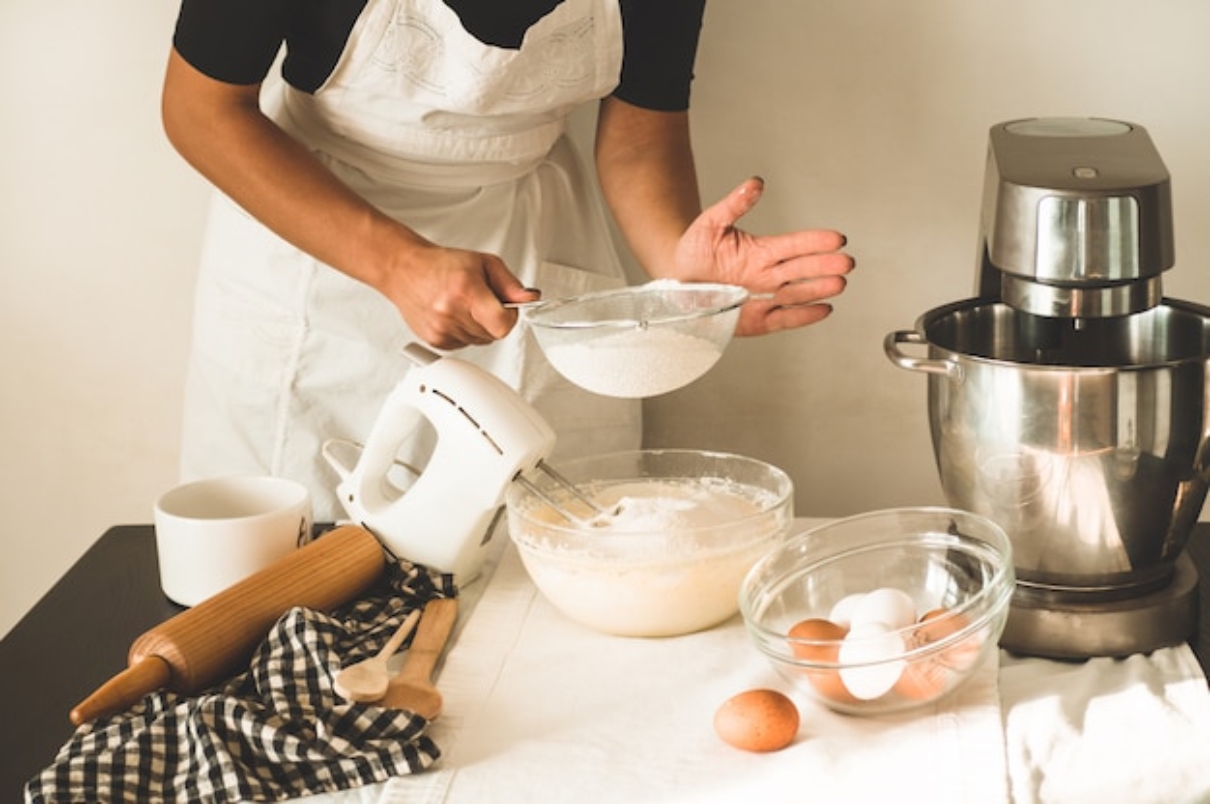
Along whichever side is longest, how long is the white ceramic mug at (x=227, y=532)? Use m.
=> 0.12 meters.
Test: the glass bowl of eggs at (x=882, y=607) width greater than 0.1 meters? (yes/no)
=> Yes.
What's the end-to-end length of the glass mixing bowl at (x=652, y=536)? Use m.
=> 0.20 meters.
How much is the width of the wooden rolling pin at (x=238, y=619)? Use m.
=> 0.04 meters.
How far does the camera sit from the glass bowl of eggs at (x=882, y=607)? Use m.
=> 1.54 meters.
